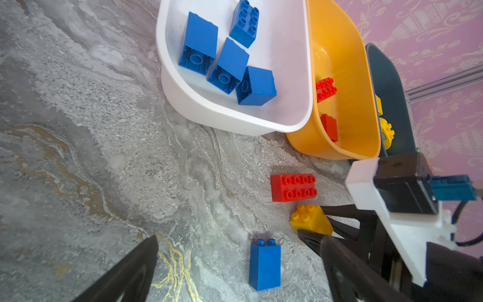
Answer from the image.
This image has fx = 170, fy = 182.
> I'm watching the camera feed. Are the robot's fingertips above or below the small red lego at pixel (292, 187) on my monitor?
below
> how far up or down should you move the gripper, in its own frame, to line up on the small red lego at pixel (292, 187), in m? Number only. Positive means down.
0.051
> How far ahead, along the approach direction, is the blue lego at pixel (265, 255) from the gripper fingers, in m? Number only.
0.053
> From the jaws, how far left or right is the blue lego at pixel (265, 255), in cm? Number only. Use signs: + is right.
3.0
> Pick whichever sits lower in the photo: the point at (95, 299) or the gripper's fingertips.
the point at (95, 299)
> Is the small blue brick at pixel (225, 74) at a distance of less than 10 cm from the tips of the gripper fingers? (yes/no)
no
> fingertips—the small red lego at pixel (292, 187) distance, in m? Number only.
0.141
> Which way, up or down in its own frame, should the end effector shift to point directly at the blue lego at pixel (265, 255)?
down
